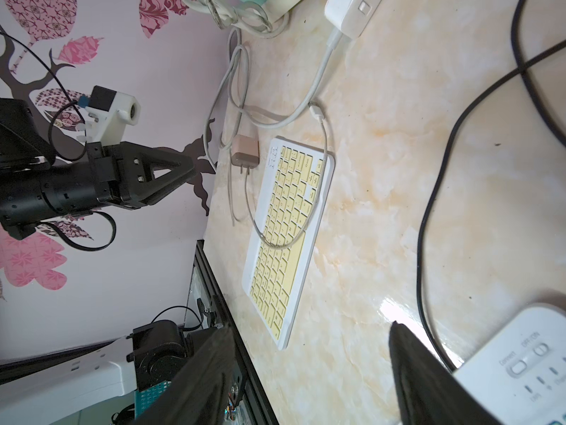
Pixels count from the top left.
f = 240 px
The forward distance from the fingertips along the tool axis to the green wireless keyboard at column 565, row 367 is 0.9 cm.
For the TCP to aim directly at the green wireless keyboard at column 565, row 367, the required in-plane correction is 12.5 cm to the right and 3.0 cm down.
